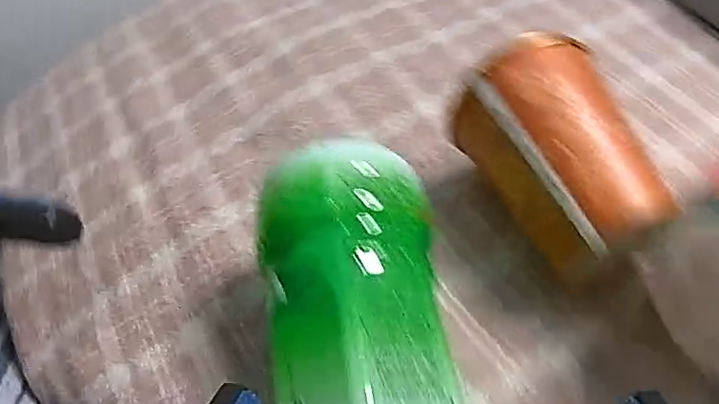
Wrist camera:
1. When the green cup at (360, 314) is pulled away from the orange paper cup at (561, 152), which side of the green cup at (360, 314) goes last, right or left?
right
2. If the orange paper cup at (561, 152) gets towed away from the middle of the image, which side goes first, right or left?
right
